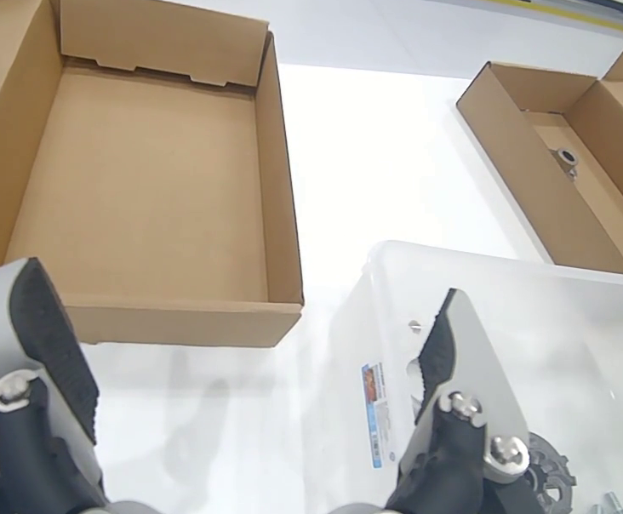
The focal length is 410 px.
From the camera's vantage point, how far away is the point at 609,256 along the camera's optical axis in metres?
0.427

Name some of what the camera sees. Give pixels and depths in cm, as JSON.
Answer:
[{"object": "bin", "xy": [392, 265], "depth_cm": 29.4}]

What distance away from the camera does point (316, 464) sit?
0.282 metres

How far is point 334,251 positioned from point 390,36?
1.589 meters

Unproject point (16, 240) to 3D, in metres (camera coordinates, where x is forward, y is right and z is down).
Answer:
(0.279, -0.229, -0.014)

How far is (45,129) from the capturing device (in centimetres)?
34.2

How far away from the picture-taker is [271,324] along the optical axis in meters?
0.267

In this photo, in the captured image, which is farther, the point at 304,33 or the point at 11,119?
the point at 304,33

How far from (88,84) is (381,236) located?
13.23 inches

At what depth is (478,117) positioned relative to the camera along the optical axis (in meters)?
0.555

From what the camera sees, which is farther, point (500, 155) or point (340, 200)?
point (500, 155)

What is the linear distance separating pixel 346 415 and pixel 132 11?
405 millimetres

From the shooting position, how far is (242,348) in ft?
1.003

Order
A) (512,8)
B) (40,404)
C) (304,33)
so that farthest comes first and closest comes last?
(512,8) > (304,33) > (40,404)

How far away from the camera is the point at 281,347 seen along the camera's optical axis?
318 mm

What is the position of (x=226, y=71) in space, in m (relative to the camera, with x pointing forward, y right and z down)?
(0.430, -0.088, -0.197)

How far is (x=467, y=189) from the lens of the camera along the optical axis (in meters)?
0.502

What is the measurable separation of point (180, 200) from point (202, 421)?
0.191m
